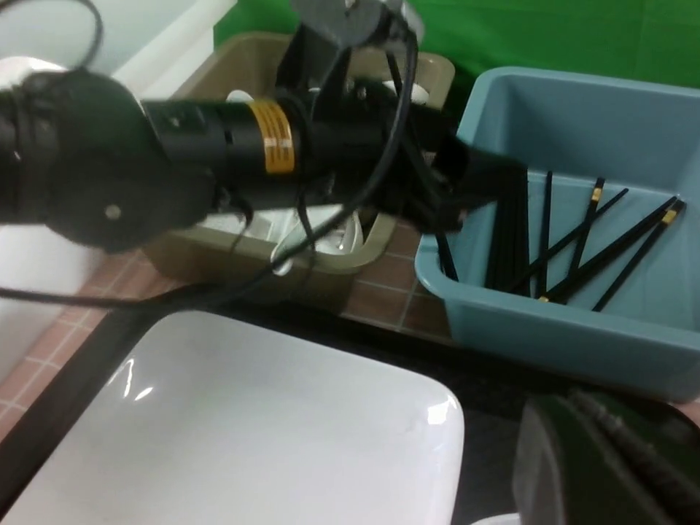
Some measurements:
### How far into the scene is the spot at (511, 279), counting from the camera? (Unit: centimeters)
It's roughly 54.8 cm from the lens.

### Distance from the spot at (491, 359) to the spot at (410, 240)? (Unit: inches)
Just about 5.7 in.

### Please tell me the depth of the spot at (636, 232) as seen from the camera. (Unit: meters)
Maybe 0.585 m.

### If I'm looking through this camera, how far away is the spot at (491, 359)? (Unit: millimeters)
I'd say 482 mm.

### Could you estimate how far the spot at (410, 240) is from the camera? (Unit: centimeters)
Somewhere near 58.4 cm.

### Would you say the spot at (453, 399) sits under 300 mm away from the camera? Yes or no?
No

